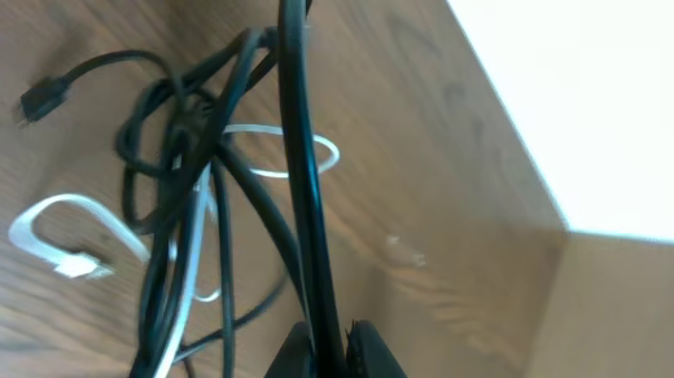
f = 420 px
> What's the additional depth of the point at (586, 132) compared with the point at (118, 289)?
about 34.4 cm
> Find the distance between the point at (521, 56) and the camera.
about 57.6 cm
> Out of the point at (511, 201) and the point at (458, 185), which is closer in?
the point at (458, 185)
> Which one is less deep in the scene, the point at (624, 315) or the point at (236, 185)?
the point at (236, 185)
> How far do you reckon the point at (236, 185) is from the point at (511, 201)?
about 52.9 cm
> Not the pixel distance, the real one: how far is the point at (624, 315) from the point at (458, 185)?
about 48.7 cm
